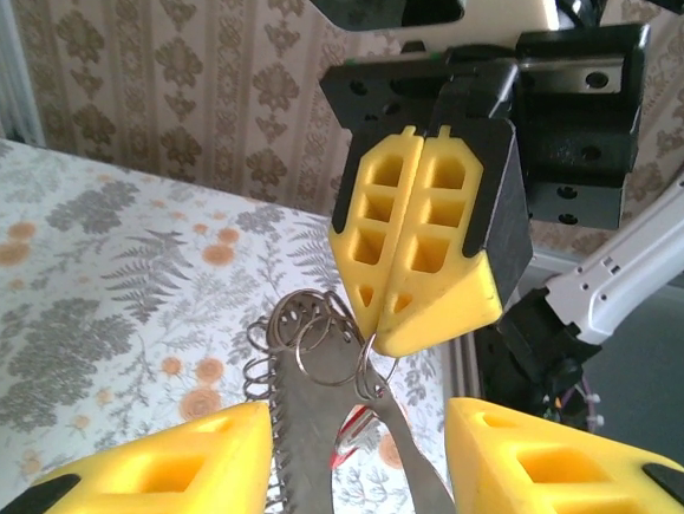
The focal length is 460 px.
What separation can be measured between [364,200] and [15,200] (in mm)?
643

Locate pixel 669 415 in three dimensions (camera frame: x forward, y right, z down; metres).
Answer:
(0.567, 0.412, 0.199)

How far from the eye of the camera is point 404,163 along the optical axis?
136 millimetres

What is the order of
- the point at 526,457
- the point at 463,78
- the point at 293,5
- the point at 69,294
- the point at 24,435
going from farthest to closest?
the point at 293,5 → the point at 69,294 → the point at 24,435 → the point at 463,78 → the point at 526,457

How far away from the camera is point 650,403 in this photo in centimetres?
57.6

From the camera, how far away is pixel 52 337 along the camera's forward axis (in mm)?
478

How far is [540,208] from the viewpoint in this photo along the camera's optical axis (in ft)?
0.555

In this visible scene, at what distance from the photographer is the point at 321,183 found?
29.52 inches

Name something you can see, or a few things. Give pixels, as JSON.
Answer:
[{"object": "thin dark metal keyring hoop", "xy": [297, 344]}, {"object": "slim silvery red-headed key", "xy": [351, 436]}]

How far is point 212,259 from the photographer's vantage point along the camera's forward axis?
603 mm

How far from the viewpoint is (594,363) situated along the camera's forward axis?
60.5 centimetres

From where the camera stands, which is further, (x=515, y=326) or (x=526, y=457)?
(x=515, y=326)

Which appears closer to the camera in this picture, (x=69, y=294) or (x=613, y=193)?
(x=613, y=193)

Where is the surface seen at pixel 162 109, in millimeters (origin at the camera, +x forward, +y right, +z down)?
(701, -274, -225)

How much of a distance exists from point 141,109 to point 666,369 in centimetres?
85.5

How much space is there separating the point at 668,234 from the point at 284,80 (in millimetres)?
501

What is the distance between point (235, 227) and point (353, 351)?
1.804 feet

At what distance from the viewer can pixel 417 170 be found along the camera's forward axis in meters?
0.134
